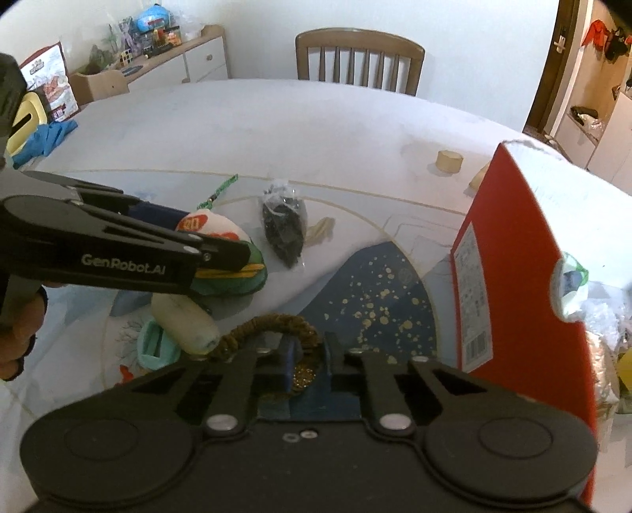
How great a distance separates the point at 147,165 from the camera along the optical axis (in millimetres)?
312

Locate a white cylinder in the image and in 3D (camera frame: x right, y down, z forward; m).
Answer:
(186, 320), at (-0.072, 0.028, 0.158)

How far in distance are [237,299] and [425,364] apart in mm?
149

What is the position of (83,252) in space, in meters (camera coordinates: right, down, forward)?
(-0.075, -0.006, 0.076)

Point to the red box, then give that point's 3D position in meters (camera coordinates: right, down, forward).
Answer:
[509, 252], at (0.105, -0.010, 0.129)

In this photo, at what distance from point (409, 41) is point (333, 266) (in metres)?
0.979

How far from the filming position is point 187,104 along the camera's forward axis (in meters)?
0.416

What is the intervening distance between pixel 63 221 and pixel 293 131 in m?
0.312

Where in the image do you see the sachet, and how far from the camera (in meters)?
(213,225), 0.189 meters

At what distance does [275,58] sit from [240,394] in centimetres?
126.0

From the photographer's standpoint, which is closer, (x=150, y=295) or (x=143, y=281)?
(x=143, y=281)

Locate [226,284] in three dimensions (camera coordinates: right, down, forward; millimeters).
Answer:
(-54, 9, 184)

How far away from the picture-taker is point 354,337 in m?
0.187

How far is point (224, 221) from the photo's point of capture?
0.635 feet

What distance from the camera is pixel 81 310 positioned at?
0.196 m

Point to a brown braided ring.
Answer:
[272, 323]

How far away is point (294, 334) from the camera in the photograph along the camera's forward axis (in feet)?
0.466

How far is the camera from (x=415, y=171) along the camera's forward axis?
0.956 ft

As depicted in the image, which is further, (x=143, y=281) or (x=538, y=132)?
(x=538, y=132)

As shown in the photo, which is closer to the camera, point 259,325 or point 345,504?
point 345,504

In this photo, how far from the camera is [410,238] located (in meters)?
0.237
